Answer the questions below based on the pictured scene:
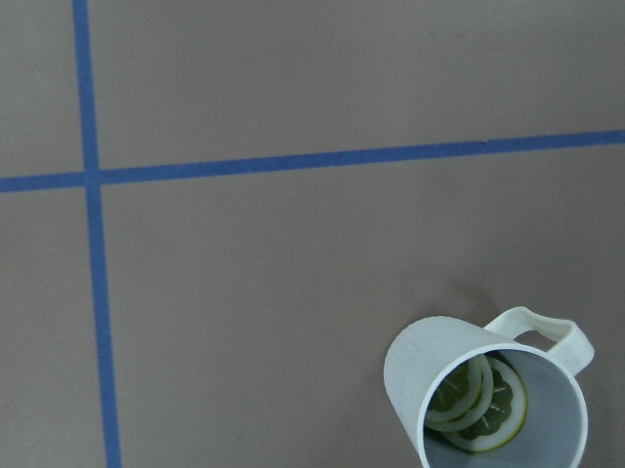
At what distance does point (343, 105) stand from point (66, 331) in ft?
0.78

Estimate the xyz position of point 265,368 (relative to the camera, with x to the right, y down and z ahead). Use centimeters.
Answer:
(-3.2, 8.9, 30.7)

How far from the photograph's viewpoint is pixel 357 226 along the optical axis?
0.31 meters

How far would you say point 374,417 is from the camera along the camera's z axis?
31.1 cm

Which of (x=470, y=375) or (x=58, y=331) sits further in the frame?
(x=58, y=331)

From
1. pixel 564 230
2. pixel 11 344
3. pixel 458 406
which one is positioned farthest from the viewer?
pixel 564 230

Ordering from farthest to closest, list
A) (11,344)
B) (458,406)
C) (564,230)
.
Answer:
(564,230)
(11,344)
(458,406)

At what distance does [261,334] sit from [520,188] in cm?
20.7

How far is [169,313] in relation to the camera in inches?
11.97

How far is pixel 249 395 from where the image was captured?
0.31 meters

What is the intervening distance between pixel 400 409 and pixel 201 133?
0.21 metres

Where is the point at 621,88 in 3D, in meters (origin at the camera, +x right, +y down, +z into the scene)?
(0.221, -0.106, 0.323)

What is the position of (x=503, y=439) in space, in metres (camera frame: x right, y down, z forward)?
(0.111, 0.118, 0.264)

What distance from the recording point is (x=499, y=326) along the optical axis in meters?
0.30

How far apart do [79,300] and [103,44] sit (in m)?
0.17

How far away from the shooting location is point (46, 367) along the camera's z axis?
299 millimetres

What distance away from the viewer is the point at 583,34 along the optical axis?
322 millimetres

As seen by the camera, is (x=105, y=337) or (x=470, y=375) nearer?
(x=470, y=375)

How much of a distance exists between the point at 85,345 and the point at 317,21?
26.8 centimetres

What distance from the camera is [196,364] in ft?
1.00

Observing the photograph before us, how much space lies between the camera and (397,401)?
0.26 m

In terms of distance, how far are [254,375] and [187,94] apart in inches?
7.69
